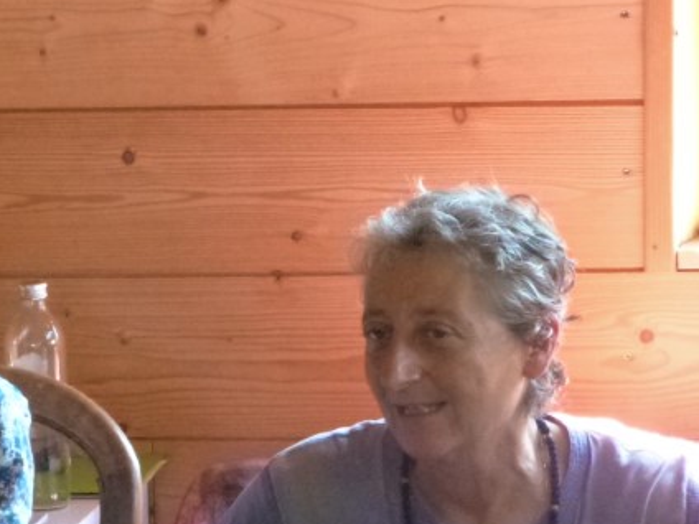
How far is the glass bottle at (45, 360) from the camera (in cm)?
493.0
